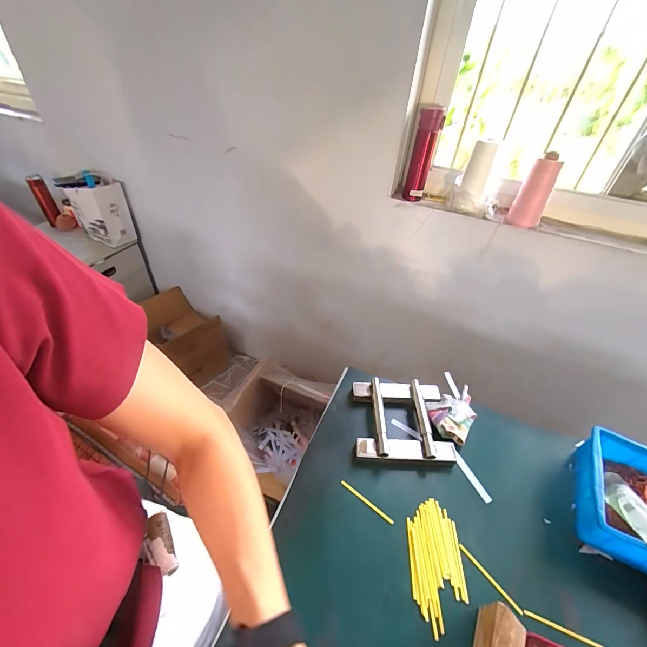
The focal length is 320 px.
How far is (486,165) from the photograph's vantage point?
80.7 centimetres

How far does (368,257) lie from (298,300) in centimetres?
37.7

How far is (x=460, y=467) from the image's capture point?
2.030 feet

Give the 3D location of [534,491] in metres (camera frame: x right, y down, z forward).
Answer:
(0.398, 0.317, 0.605)

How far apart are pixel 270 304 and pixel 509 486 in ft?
3.46

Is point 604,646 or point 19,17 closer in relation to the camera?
point 604,646

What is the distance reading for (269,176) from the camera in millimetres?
1014

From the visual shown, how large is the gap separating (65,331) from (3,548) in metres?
0.11

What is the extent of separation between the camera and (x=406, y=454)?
2.025 ft

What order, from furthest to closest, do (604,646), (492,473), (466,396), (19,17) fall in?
(19,17)
(466,396)
(492,473)
(604,646)

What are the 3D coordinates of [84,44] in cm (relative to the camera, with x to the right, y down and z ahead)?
(-77.3, -90.4, 103.6)

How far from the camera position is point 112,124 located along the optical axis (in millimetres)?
1154

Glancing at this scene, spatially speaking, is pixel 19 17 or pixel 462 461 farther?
pixel 19 17

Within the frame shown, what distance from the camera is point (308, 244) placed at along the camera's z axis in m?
1.13

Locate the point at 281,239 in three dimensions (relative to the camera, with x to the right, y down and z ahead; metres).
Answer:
(-0.156, -0.308, 1.173)

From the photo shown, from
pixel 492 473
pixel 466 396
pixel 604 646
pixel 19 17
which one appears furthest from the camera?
pixel 19 17

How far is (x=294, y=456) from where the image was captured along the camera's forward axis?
1.14 m

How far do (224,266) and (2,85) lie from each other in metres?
1.10

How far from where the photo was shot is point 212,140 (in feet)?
3.34

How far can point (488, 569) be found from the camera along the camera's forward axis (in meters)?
0.51

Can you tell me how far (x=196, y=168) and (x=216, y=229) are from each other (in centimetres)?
22.3

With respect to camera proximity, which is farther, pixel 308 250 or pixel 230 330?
pixel 230 330

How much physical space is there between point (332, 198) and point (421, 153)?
278 mm
